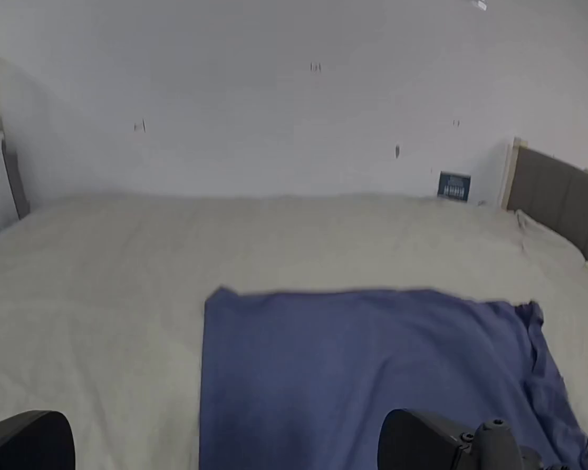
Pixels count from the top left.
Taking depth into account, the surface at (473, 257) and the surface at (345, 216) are 15 inches apart.
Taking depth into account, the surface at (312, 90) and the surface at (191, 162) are 20 inches apart.
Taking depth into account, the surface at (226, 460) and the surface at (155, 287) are 13 inches apart.
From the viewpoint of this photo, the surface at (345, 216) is 35 inches away.
